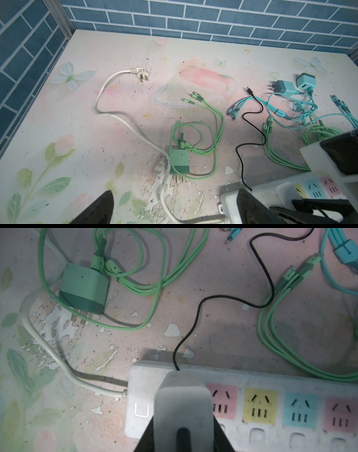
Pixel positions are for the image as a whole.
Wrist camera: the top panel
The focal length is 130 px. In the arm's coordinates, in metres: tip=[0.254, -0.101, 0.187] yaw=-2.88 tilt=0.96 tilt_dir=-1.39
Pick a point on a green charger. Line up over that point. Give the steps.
Green charger: pixel (179, 161)
Spot straight below the gripper: (163, 195)
Error right in the picture ≈ 0.030 m
Error up in the picture ≈ 0.057 m
Picture right, in the arm's axes = (cos(yaw), sin(yaw)) = (cos(-2.88), sin(-2.88)) = (-0.966, -0.259)
Picture up, in the arm's axes = (-sin(yaw), cos(yaw)) = (0.259, -0.966)
Move = error right * picture right + error up * picture up = 0.030 * (-0.966, -0.259) + 0.057 * (0.259, -0.966) = (-0.014, -0.063) m
Target = tip + move = (0.254, -0.101) + (-0.014, -0.063) = (0.240, -0.164) m
Distance to move = sqrt((-0.014)^2 + (-0.063)^2) = 0.065 m
Lined up already (within 0.02 m)? 0.065 >= 0.02, so no
